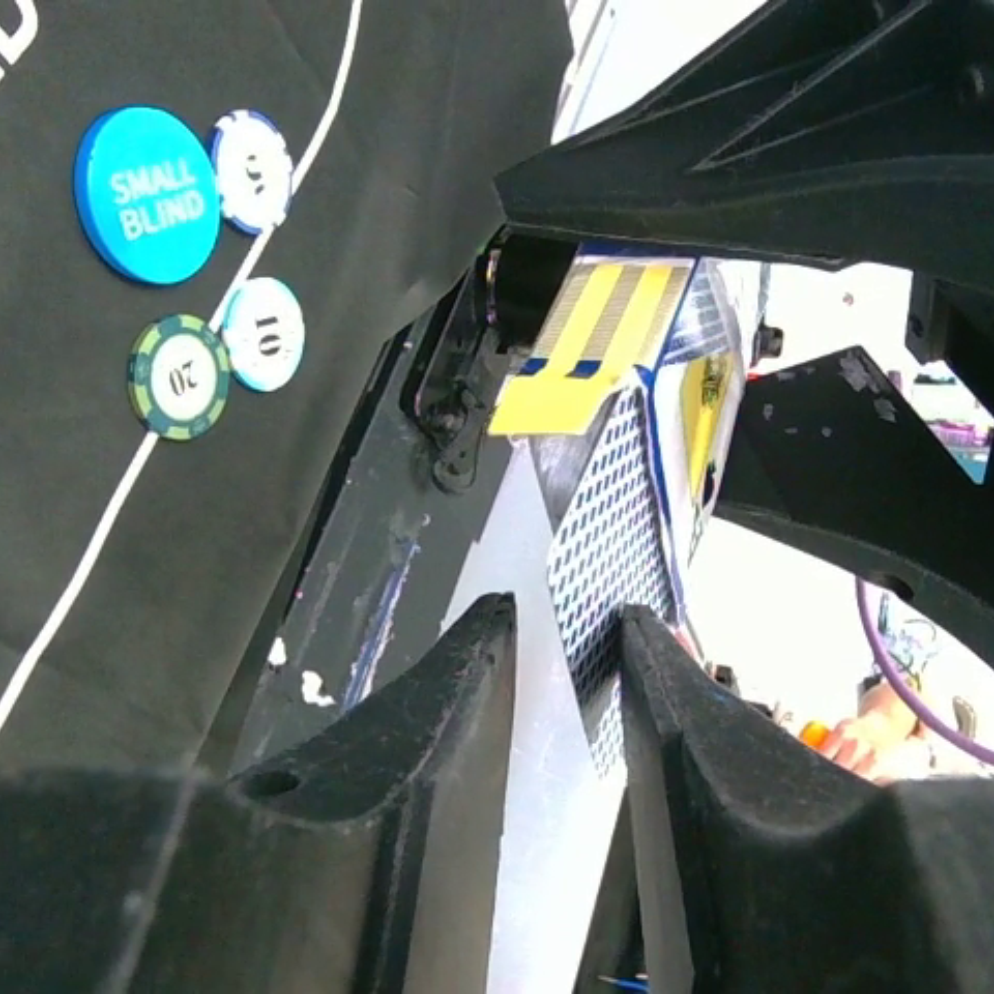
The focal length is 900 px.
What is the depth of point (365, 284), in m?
0.373
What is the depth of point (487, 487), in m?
0.508
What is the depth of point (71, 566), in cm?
26.0
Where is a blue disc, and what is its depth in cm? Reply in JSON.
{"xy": [143, 170], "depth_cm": 26.0}
